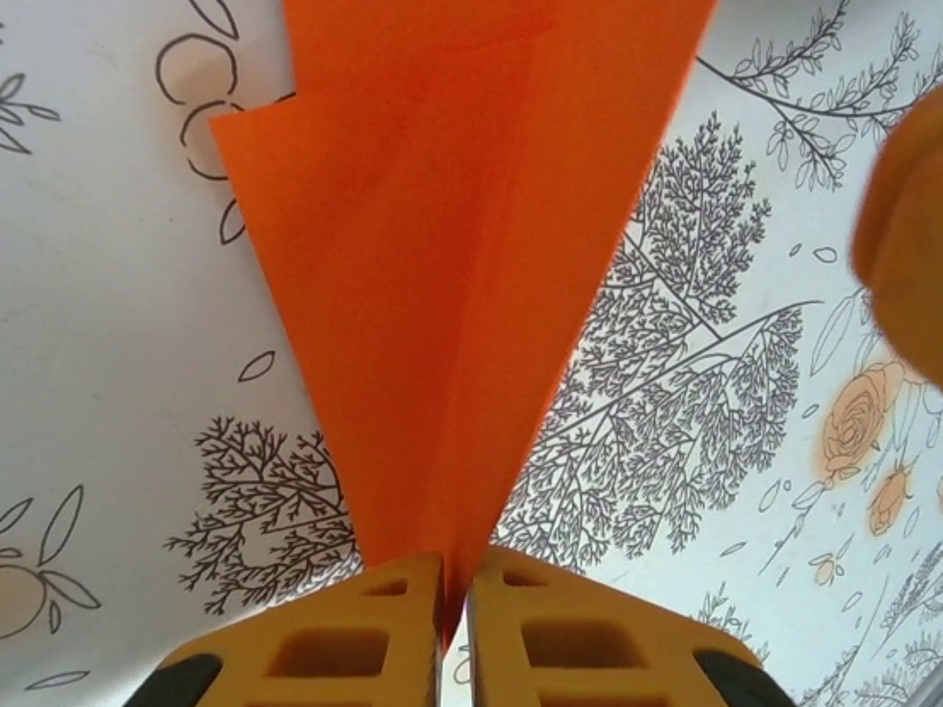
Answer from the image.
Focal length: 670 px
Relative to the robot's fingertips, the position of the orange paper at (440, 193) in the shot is higher.
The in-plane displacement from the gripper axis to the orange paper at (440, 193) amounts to 0.1 inches to the left and 1.9 inches up.
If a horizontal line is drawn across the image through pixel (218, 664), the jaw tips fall above it.
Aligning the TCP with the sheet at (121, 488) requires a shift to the left.
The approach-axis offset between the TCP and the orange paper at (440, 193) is 0.8 inches.
